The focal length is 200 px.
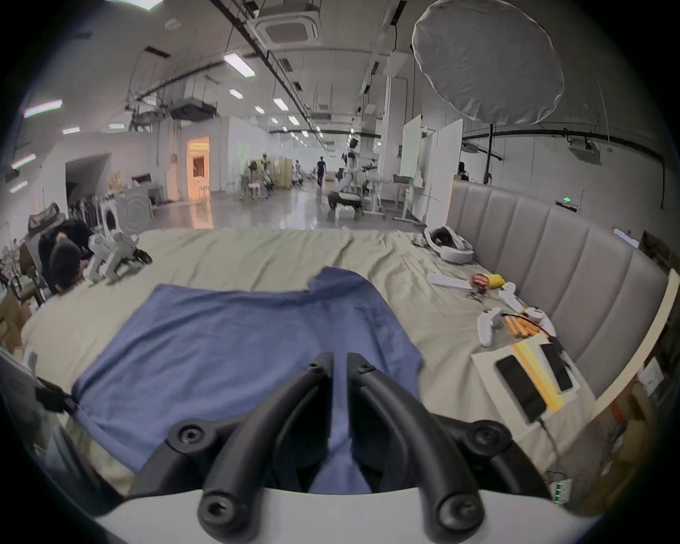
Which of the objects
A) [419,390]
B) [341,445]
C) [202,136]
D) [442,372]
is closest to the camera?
[341,445]

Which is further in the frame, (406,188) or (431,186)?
(406,188)

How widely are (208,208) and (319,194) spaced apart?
3.17 m

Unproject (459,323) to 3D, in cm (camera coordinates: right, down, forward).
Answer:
(29.3, 12.5, 42.9)

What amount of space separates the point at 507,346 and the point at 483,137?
9389 mm

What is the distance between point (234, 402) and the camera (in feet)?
0.75

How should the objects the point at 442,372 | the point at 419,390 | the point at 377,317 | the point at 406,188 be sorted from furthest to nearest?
the point at 406,188 > the point at 377,317 > the point at 442,372 > the point at 419,390

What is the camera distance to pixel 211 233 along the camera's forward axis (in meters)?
0.87

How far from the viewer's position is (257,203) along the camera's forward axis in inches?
180.81

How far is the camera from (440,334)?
399 mm

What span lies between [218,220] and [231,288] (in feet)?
11.98

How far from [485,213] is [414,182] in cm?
307.4

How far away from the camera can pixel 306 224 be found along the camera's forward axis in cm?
311.1

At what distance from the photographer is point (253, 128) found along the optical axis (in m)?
5.75

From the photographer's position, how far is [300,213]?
3.76 m

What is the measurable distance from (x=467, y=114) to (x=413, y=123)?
3.17m

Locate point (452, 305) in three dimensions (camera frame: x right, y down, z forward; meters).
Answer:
(0.305, 0.090, 0.492)

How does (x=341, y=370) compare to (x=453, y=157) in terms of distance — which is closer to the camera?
(x=341, y=370)

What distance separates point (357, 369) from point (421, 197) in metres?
4.01

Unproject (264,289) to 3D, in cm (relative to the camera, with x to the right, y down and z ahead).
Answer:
(-19.6, 4.4, 49.9)

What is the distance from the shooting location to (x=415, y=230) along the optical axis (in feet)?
10.50

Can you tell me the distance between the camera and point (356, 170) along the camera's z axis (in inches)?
144.47
